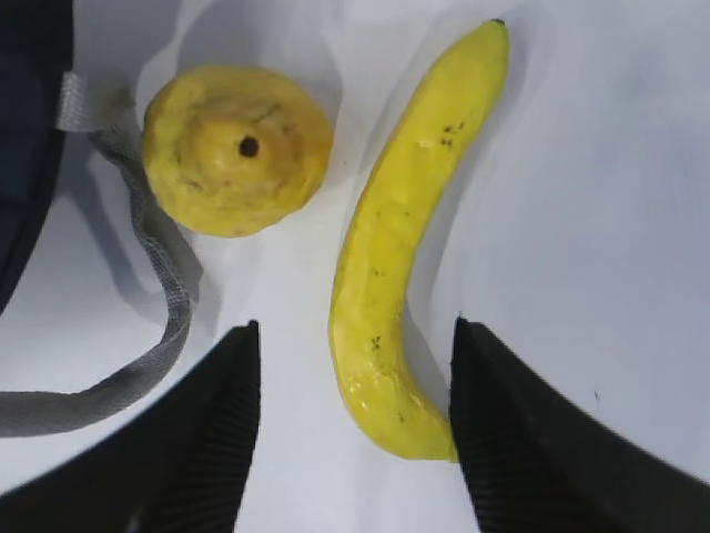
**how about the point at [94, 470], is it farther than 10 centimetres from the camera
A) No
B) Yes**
A

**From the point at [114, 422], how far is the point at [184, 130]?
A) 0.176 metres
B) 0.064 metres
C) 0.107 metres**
A

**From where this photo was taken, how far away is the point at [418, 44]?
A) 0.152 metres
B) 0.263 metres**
B

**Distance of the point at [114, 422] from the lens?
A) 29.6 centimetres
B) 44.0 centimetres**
A

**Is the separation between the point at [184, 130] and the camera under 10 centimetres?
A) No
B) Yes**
A

